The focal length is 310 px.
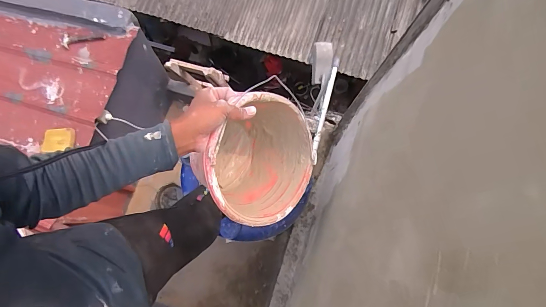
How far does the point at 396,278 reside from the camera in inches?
25.80

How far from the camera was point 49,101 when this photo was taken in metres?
1.502

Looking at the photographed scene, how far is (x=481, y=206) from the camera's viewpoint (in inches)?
18.04

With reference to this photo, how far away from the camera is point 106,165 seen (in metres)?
0.431

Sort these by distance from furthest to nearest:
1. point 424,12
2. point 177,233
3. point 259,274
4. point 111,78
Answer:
point 259,274
point 111,78
point 424,12
point 177,233

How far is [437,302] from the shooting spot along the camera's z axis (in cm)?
48.8

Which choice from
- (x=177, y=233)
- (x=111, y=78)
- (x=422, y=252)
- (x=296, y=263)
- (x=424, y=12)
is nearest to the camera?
(x=422, y=252)

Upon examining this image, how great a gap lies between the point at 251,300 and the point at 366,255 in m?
1.511

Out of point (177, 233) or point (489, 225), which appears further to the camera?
point (177, 233)

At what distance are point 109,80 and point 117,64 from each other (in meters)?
0.094

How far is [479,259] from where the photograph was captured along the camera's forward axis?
42.8cm

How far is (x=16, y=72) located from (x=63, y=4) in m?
0.429

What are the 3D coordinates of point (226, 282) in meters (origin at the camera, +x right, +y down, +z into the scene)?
(-0.322, 0.885, 2.124)

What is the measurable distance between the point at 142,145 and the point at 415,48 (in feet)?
3.091

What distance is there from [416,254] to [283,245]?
1546 mm

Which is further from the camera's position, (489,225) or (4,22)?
(4,22)

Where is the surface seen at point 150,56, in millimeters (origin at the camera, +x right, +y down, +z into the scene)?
(-786, -620, 1945)

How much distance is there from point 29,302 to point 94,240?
0.296 metres

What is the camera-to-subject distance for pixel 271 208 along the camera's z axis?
2.004 feet

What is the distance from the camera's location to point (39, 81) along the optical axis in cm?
153.2

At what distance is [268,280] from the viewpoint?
2185 millimetres

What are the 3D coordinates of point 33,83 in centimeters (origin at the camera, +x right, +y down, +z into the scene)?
(-124.0, -35.9, 154.3)

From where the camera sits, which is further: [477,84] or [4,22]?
[4,22]
